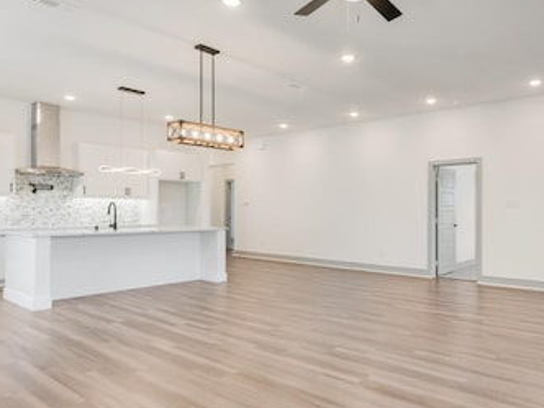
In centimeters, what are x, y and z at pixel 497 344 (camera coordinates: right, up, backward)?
(208, -131, -360)

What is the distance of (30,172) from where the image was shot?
8.66 metres

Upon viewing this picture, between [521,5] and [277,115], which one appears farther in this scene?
[277,115]

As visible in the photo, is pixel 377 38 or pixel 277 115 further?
pixel 277 115

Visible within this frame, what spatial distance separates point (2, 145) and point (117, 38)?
13.5 feet

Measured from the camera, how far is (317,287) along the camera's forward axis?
6944 mm

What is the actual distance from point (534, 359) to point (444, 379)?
3.09 feet

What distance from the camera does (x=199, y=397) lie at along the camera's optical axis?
2.97m

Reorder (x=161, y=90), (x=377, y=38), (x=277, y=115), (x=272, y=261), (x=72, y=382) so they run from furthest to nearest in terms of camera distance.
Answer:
(x=272, y=261)
(x=277, y=115)
(x=161, y=90)
(x=377, y=38)
(x=72, y=382)

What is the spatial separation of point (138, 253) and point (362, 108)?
4505mm

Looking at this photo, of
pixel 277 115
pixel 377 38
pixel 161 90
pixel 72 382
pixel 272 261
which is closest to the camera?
pixel 72 382

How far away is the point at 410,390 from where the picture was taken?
2.80m

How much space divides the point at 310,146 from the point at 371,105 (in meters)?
2.53

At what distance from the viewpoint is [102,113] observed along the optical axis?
9442mm

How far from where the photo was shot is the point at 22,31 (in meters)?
5.31

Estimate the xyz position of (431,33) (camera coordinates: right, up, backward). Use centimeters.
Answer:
(169, 179, -430)

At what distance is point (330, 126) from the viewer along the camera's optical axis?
30.8 feet

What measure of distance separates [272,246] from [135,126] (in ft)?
13.0

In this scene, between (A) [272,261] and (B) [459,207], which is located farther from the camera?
(A) [272,261]

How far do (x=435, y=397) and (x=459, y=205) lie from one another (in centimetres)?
677

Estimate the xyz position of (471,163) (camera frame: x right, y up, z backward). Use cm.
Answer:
(348, 72, -695)

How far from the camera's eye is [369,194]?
8582mm

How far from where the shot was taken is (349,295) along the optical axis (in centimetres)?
617
